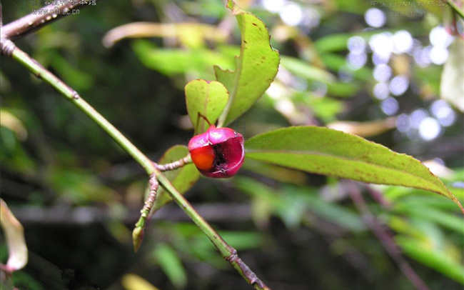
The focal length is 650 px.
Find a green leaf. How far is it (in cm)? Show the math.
Position in the image: (343, 158)
Edges: (249, 139), (461, 206)
Size in pixels = √((461 − 249)² + (206 − 139)²) = 222 px
Real size ≈ 4.1 cm
Depth = focal length × real size / size in pixels = 650 × 4.1 / 222 = 12.0 cm
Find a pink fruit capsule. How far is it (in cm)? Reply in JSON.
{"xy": [218, 152], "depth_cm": 11.3}
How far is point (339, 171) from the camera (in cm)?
12.2
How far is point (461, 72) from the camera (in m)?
0.15
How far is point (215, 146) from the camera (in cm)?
11.3
